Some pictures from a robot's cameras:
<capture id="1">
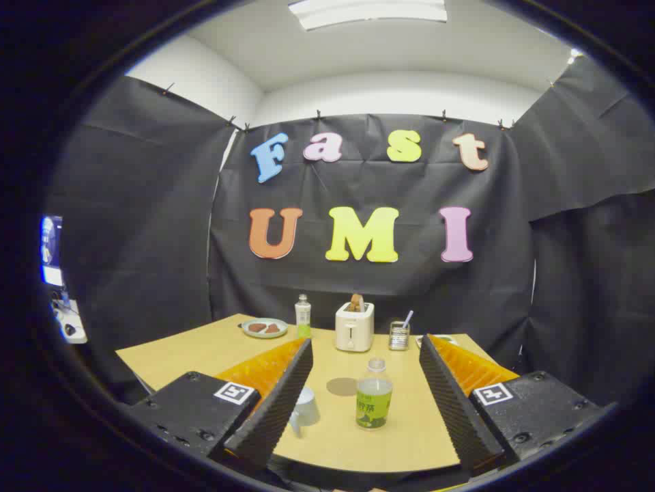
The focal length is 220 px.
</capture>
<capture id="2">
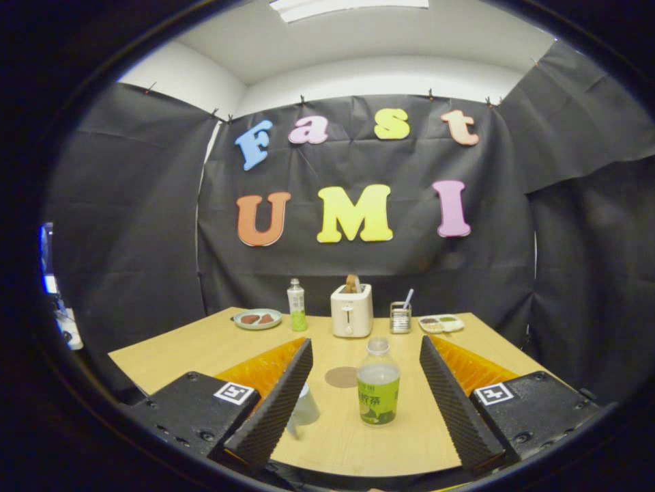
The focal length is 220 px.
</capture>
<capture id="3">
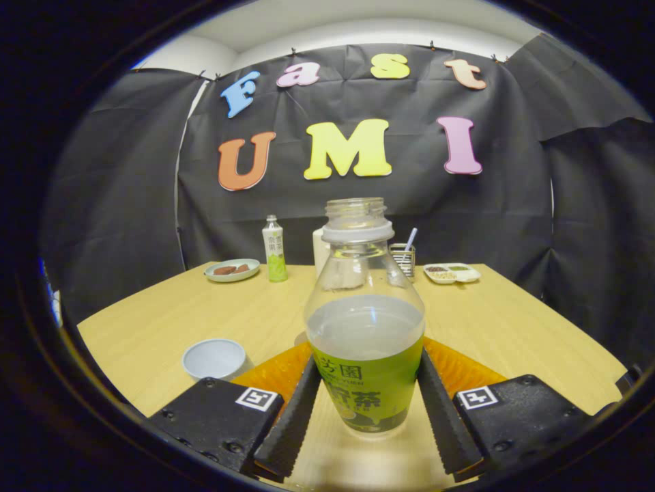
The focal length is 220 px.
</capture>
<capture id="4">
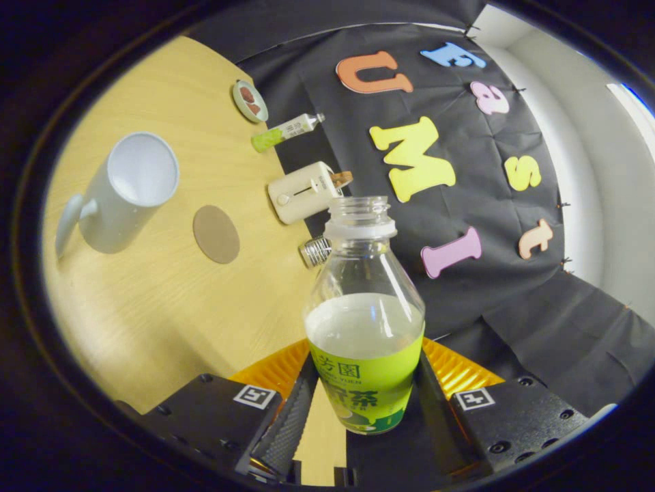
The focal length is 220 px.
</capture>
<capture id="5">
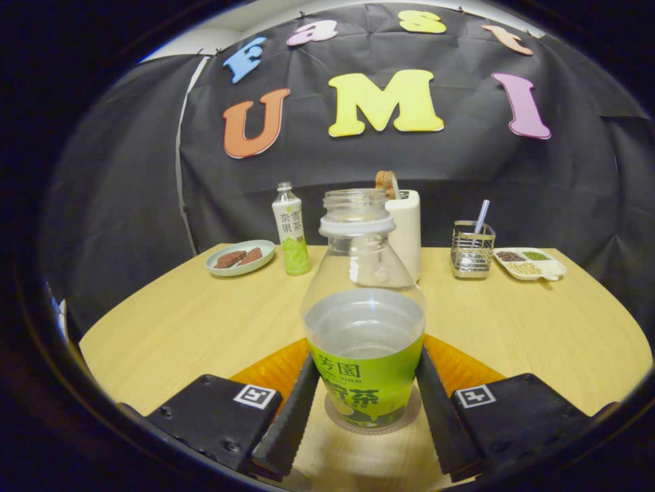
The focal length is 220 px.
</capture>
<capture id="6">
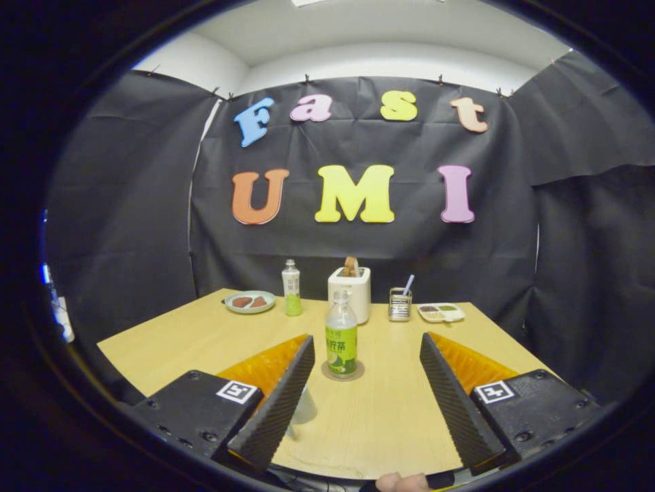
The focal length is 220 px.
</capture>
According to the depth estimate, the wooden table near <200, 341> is 50 cm from the camera.
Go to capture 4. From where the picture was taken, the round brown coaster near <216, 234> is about 34 cm away.
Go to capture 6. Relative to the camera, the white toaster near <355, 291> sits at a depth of 63 cm.
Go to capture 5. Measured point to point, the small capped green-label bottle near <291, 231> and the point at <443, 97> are 61 cm apart.
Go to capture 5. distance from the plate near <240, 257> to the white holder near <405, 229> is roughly 48 cm
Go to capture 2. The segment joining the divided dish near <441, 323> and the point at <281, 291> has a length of 74 cm.
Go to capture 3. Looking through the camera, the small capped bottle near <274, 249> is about 63 cm away.
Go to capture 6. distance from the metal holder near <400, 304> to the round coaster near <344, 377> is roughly 38 cm
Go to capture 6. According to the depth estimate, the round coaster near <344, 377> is 38 cm from the camera.
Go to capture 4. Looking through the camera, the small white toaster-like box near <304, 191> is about 51 cm away.
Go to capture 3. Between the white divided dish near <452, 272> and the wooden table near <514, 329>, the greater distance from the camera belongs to the white divided dish.
